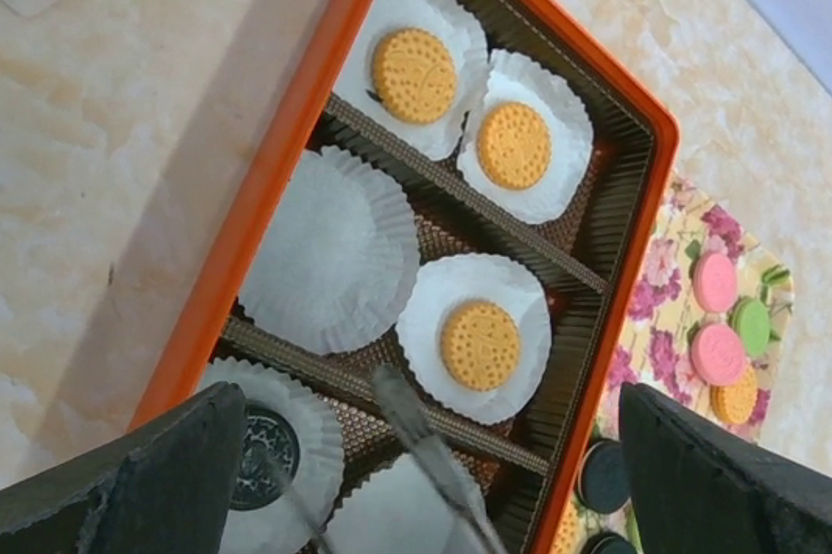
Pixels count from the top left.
Q: Suppose someone mistakenly exchanged the positions of the pink cookie @ 717,354 and the orange cookie @ 415,77. Would the orange cookie @ 415,77 end up on the left or right of the pink cookie @ 717,354 from this camera's view?
A: right
Q: If the photo were flipped upside down, which of the orange cookie @ 415,77 or the pink cookie @ 717,354 would end up nearer the bottom edge?
A: the orange cookie
Q: If you edit the photo so the orange cookie @ 415,77 and the pink cookie @ 717,354 trade places, would the orange cookie @ 415,77 then be on the left or right of the pink cookie @ 717,354?
A: right
